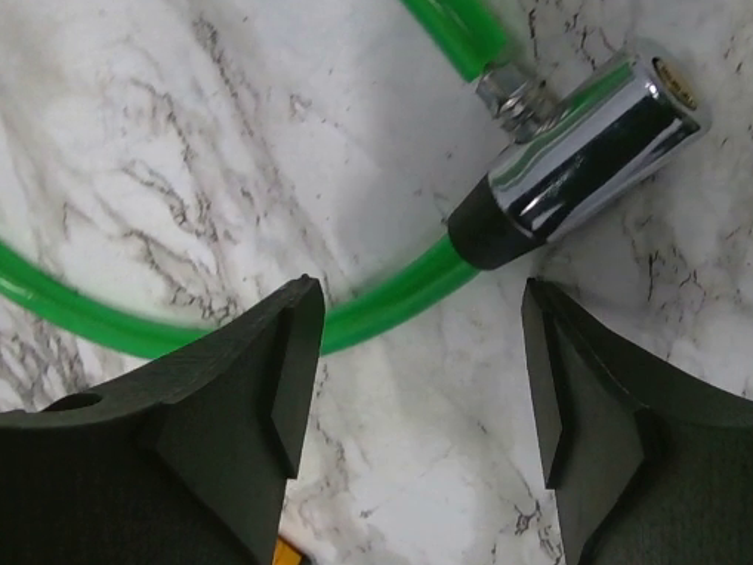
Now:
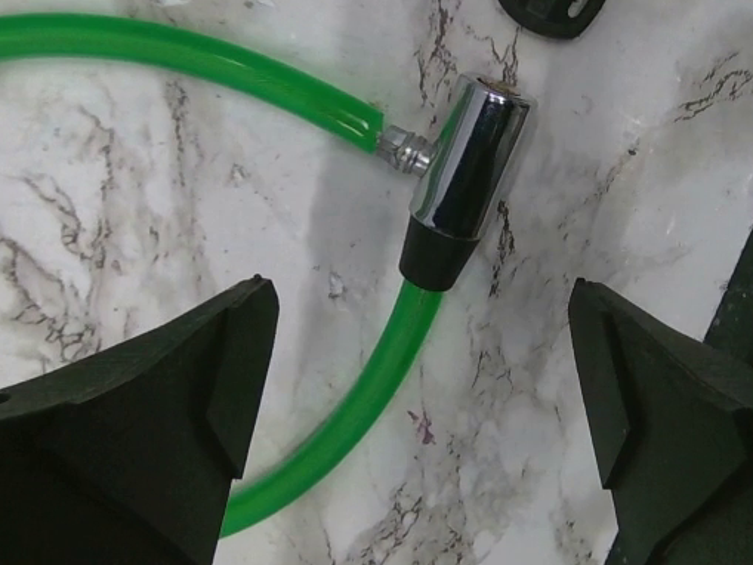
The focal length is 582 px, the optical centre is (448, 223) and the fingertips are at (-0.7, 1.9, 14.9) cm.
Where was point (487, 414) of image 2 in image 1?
[677, 330]
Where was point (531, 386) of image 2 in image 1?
[732, 288]
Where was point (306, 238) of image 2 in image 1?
[395, 161]
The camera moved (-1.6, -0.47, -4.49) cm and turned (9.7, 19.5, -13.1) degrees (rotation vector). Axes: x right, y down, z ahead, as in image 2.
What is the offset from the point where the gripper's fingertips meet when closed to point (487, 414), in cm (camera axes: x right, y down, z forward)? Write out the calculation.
In image 1: (677, 330)
Lens distortion: small
With the camera's turn undone = (677, 330) rotated by (-9.7, -19.5, 13.1) degrees = (435, 453)
Parallax in x = 435 - 487 = -52 px
Pixels from centre = 435 - 448 = -13 px
Depth = (focal length × move right - pixels from centre × move ahead) / parallax = (582 × (-1.6) - (-13) × (-4.49)) / (-52) = (-931.2 - 58.37) / (-52) = -989.57 / (-52) = 19.0 cm
Right of the camera = (x - centre x) × depth / focal length = (487 - 448) × 19.0 / 582 = 1.3 cm
Down from the camera = (y - centre y) × depth / focal length = (414 - 223) × 19.0 / 582 = 6.2 cm
Offset = (right, down, depth) - fingertips = (1.3, 6.2, 19.0) - (-0.7, 1.9, 14.9) = (2.0, 4.3, 4.1) cm
Would the fingertips close on that exact spot? no
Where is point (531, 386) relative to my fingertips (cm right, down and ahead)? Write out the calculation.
In image 1: (732, 288)
Lens distortion: small
With the camera's turn undone = (732, 288) rotated by (-9.7, -19.5, 13.1) degrees = (491, 418)
Parallax in x = 491 - 531 = -40 px
Pixels from centre = 491 - 448 = 43 px
Depth = (focal length × move right - pixels from centre × move ahead) / parallax = (582 × (-1.6) - 43 × (-4.49)) / (-40) = (-931.2 - (-193.07)) / (-40) = -738.13 / (-40) = 18.5 cm
Right of the camera = (x - centre x) × depth / focal length = (531 - 448) × 18.5 / 582 = 2.6 cm
Down from the camera = (y - centre y) × depth / focal length = (386 - 223) × 18.5 / 582 = 5.2 cm
Offset = (right, down, depth) - fingertips = (2.6, 5.2, 18.5) - (-0.7, 1.9, 14.9) = (3.3, 3.3, 3.6) cm
Would the fingertips close on that exact spot? no
